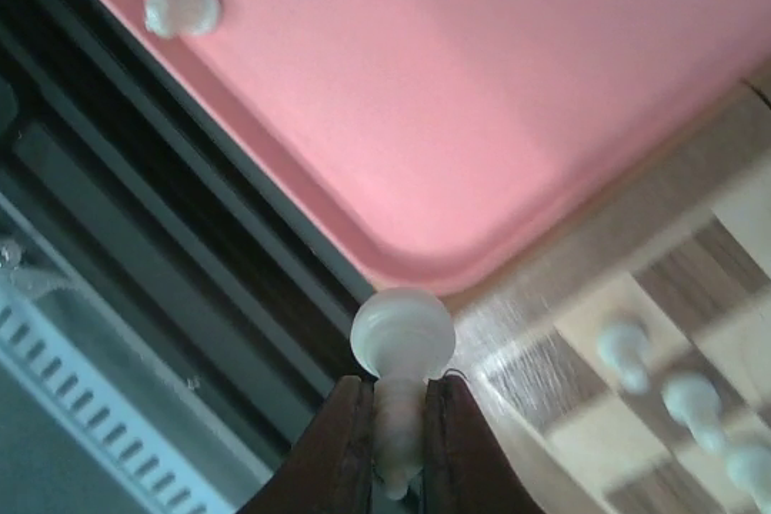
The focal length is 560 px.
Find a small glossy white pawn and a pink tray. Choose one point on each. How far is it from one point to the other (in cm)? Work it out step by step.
Small glossy white pawn: at (691, 401), depth ≈ 17.4 cm
Pink tray: at (450, 46), depth ≈ 18.4 cm
Offset across the image ≈ 13.6 cm
Depth offset = 18.4 - 17.4 = 1.0 cm
Distance = √(offset across the image² + depth offset²) = √(13.6² + 1.0²) = 13.6 cm
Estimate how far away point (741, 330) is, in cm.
17.1
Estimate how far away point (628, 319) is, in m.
0.177
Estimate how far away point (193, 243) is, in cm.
22.7
